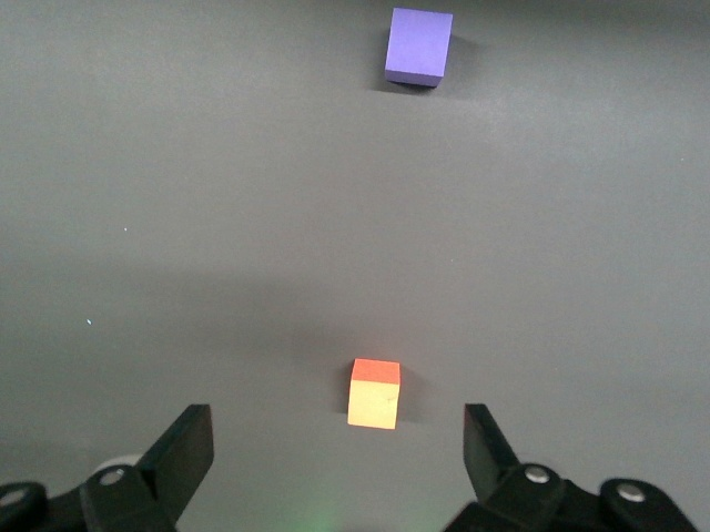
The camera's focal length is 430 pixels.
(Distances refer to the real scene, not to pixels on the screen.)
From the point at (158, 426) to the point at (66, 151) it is 15.7 in.
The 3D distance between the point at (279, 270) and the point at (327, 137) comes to 7.1 in.
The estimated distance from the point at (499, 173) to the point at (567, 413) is 13.1 in.
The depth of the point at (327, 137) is 20.4 in.
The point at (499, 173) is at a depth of 20.1 in.
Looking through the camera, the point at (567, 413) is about 22.5 in away.
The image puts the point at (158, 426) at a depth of 24.6 in.
